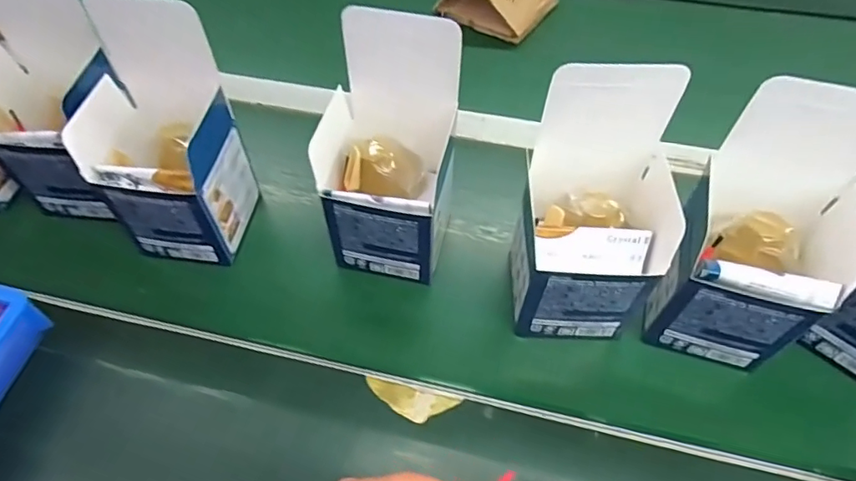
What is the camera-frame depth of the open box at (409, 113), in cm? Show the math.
Edge pixels: (392, 9), (365, 272)
Real size parallel to the image plane ≈ 19.1 cm
Size in the image = √((392 − 365)² + (272 − 9)²) = 264 px
Focal length ≈ 540 px
Distance = focal length × real size ÷ size in the image = 540 × 19.1 ÷ 264 = 39.1 cm
